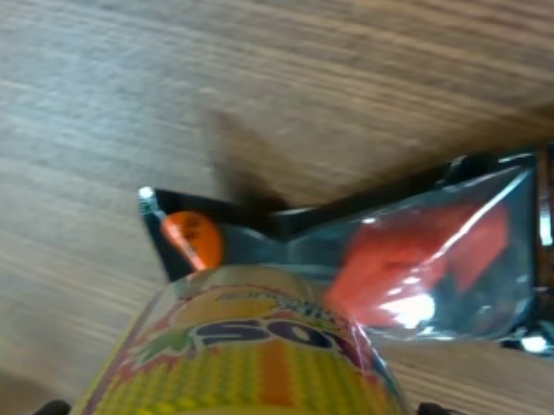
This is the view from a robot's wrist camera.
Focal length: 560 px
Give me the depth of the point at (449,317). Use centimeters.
16.5

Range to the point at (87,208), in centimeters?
20.7

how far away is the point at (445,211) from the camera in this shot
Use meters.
0.151

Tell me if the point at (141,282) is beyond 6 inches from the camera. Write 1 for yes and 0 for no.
1

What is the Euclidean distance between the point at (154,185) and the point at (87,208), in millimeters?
35

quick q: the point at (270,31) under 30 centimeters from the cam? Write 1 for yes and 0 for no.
1

